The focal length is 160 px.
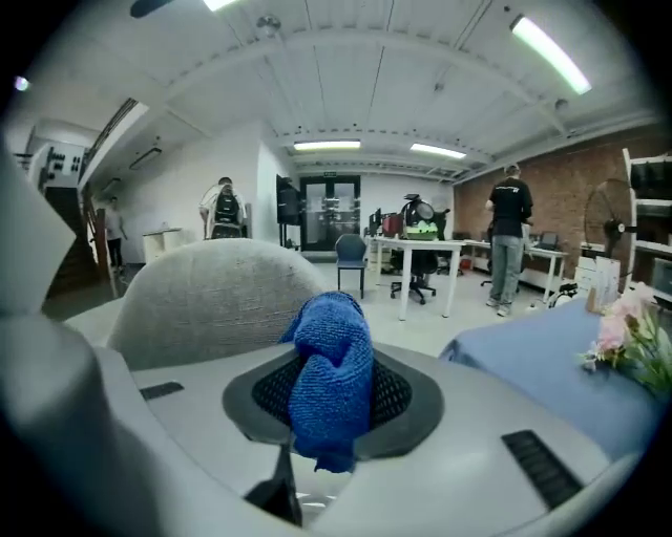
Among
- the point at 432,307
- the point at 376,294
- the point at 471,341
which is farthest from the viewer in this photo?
the point at 376,294

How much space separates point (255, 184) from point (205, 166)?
1.19 meters

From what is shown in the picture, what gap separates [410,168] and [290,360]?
17.007 feet

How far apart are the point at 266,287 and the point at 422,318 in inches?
67.90

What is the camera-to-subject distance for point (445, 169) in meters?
3.57

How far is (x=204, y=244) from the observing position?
15.0 cm

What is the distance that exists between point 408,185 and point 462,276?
121.60 inches

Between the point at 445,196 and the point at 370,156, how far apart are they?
289.1cm

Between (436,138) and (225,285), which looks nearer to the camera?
(225,285)

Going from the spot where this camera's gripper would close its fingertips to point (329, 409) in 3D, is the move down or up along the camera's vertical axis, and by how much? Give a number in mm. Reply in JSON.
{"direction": "down", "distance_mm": 28}

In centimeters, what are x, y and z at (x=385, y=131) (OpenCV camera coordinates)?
(97.6, -262.4, 251.2)

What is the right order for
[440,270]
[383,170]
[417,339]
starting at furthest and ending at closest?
[383,170] > [440,270] > [417,339]

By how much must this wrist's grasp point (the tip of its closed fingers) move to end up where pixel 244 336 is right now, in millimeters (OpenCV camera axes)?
(-85, 19, 30)

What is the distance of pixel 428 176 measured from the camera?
390.8 cm

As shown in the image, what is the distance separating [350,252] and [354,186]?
3158mm

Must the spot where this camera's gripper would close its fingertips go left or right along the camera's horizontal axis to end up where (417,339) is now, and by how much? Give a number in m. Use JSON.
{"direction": "right", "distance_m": 0.679}

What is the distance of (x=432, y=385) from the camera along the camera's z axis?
0.07 metres

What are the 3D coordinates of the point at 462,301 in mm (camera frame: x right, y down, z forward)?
(1691, 501, 1769)

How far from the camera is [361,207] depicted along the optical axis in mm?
4551

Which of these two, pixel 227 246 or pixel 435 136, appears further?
pixel 435 136

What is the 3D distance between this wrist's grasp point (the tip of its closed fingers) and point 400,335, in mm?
1381

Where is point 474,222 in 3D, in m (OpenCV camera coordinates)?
(3.716, -1.120, 3.415)

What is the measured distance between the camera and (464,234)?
3.80 metres

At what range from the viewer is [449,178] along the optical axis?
12.581 feet

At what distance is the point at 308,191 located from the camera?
15.115ft

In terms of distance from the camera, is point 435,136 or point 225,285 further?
point 435,136

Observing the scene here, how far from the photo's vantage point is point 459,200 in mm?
3916
